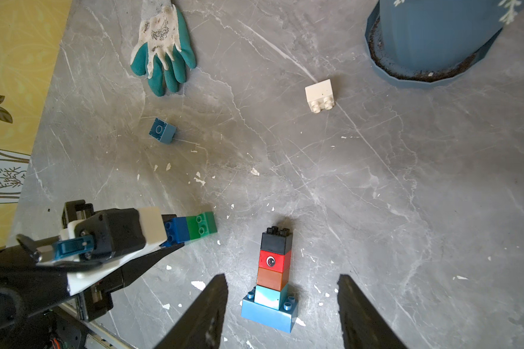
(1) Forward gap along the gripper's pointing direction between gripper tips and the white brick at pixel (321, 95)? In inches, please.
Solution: 7.9 inches forward.
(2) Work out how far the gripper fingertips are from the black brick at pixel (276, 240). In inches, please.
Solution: Close to 5.9 inches.
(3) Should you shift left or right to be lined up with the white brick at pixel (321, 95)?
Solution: Looks like right.
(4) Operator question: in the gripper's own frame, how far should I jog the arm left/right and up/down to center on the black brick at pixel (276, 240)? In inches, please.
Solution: You'd move 0.1 inches to the left and 3.5 inches down.
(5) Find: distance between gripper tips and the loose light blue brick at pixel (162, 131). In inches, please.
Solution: Close to 13.3 inches.
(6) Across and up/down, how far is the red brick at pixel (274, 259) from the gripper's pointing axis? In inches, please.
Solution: The alignment correction needed for the red brick at pixel (274, 259) in the gripper's own frame is 0.2 inches to the left and 4.2 inches down.
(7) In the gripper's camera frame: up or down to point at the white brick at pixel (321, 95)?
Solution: Looks like up.
